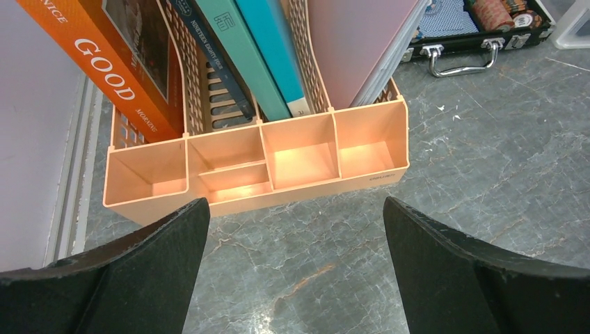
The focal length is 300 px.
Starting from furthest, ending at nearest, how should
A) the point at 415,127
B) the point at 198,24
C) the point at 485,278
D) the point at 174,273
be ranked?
the point at 415,127 → the point at 198,24 → the point at 174,273 → the point at 485,278

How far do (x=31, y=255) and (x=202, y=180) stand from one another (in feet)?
0.802

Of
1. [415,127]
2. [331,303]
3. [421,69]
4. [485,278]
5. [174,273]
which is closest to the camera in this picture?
[485,278]

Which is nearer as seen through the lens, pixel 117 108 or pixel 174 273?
pixel 174 273

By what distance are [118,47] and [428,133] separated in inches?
15.02

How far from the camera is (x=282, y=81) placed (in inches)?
11.67

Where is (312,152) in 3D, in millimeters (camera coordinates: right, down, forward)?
(15, -19, 380)

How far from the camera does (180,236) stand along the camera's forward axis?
113 millimetres

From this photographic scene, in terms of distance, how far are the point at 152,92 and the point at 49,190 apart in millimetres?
233

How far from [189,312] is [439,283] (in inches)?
12.25

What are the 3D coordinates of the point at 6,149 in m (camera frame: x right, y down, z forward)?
(-0.366, -0.023, 0.372)

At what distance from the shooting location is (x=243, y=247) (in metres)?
0.356

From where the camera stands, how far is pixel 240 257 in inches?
13.82

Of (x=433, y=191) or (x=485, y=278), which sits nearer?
(x=485, y=278)

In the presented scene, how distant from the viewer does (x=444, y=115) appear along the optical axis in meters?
0.432

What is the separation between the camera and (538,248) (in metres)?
0.347

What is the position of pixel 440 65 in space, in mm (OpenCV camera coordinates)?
(223, -163, 472)

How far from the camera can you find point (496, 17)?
45.7 cm

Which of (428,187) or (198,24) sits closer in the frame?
(198,24)

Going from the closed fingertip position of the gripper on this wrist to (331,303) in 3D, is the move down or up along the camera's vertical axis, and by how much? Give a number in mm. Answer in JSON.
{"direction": "down", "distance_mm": 129}

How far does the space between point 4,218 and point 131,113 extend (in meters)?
0.201

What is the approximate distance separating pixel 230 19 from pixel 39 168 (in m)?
0.375

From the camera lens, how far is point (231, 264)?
34.7 centimetres

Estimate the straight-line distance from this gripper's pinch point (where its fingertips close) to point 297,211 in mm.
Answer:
228

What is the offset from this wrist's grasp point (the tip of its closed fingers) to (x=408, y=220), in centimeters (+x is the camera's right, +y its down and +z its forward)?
(4.4, 0.2, -3.3)

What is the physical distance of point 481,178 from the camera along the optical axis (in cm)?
38.7

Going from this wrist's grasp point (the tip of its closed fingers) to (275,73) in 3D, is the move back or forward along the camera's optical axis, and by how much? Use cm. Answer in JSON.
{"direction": "forward", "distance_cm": 13.6}
